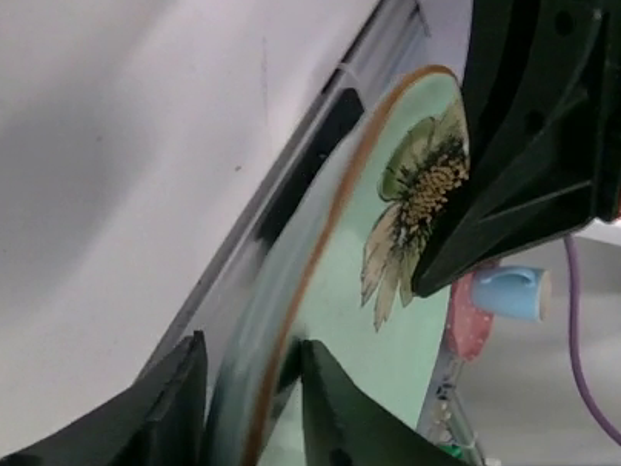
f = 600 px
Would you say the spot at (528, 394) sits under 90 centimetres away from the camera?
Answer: no
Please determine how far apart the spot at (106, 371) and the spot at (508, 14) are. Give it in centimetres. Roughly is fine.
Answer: ~33 centimetres
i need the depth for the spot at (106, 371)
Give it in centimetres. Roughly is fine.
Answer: ~40 centimetres
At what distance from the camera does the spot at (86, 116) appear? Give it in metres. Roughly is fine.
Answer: ~0.38 metres
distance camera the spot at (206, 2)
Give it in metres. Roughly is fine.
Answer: ~0.46 metres
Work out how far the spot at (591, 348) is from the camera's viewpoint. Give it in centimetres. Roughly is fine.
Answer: ~131 centimetres
